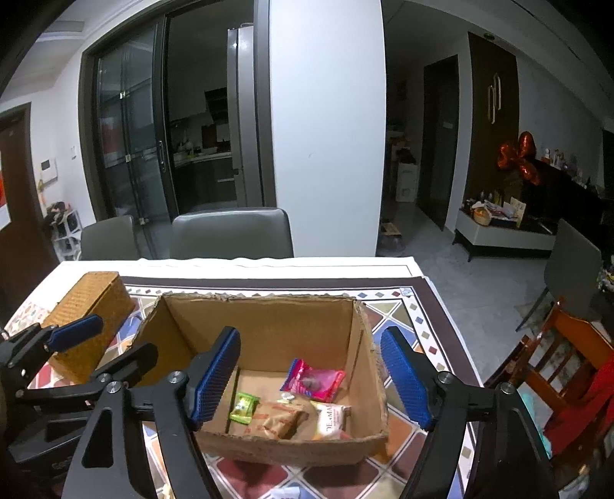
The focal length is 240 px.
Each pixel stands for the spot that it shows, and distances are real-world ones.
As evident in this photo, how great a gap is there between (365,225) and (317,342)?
116.8cm

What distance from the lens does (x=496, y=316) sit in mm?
1299

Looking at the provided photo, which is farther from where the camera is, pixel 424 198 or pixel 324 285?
pixel 424 198

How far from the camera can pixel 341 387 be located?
0.946 feet

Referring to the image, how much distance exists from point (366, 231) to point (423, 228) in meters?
1.50

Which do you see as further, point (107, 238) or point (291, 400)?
point (107, 238)

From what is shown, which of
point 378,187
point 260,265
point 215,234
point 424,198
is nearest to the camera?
point 260,265

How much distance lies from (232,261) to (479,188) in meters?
2.36

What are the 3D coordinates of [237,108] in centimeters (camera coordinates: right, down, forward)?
(-45.3, -97.2, 119.3)

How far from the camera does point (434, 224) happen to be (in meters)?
2.60

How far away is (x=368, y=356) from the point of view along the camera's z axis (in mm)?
189

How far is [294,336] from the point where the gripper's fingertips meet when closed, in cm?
14.9

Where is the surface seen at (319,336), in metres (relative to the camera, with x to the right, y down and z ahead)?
(0.010, 0.083, 0.268)

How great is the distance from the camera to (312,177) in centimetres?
120.7

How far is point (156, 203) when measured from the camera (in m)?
1.42

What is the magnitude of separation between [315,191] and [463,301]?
1295mm

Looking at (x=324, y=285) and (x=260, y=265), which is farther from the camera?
(x=260, y=265)

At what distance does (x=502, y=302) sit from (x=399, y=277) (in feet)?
5.27

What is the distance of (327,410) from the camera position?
238 mm

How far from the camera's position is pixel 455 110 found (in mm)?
1767

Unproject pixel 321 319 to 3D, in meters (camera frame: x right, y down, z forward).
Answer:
(0.012, 0.059, 0.253)

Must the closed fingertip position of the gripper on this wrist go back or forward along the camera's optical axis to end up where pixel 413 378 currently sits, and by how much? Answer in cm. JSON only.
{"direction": "back", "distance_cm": 4.7}

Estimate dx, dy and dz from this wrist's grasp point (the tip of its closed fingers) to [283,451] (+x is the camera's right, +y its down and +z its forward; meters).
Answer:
(-0.021, 0.101, 0.005)

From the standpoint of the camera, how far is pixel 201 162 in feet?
9.54

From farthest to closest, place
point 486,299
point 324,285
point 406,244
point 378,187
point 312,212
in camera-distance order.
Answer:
point 406,244 → point 486,299 → point 312,212 → point 378,187 → point 324,285

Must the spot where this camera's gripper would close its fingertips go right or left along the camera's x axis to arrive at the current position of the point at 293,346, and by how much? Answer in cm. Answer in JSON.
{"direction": "left", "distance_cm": 2.2}

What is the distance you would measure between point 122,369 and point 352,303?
0.21 metres
